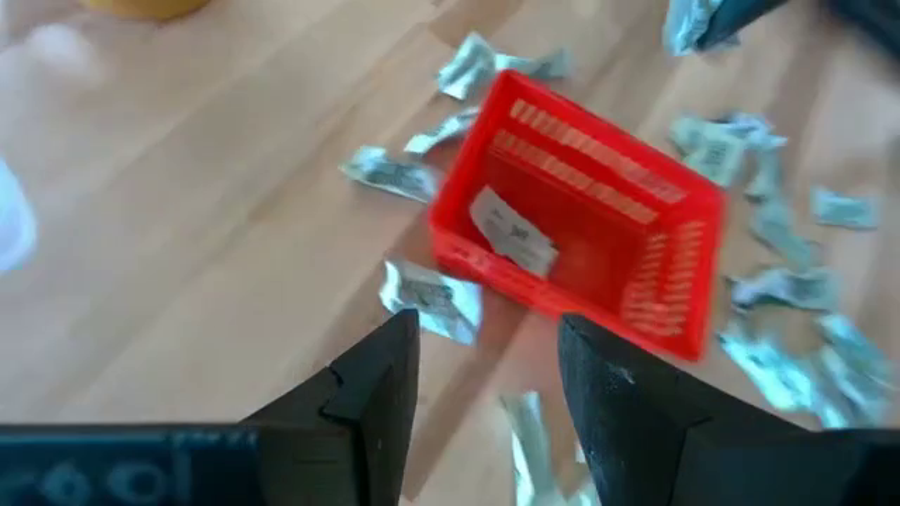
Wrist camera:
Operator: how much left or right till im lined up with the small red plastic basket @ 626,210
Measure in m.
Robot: The TCP must translate sideways to align with the small red plastic basket @ 626,210, by 0.104 m right.
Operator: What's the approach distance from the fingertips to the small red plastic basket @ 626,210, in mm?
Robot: Along the tool axis, the small red plastic basket @ 626,210 sits beyond the tool tip by 198 mm.
